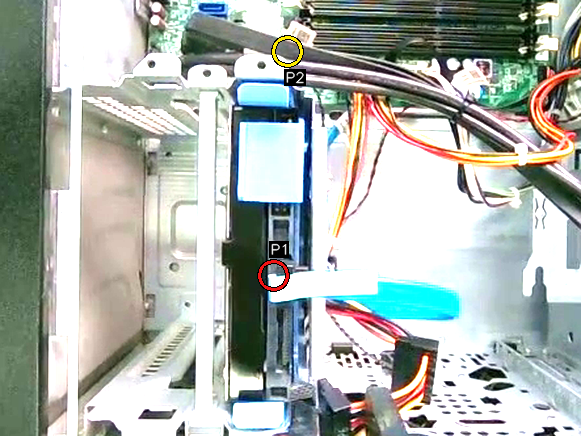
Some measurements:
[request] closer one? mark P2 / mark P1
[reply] mark P1
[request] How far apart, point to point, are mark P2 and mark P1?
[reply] 4.5 inches
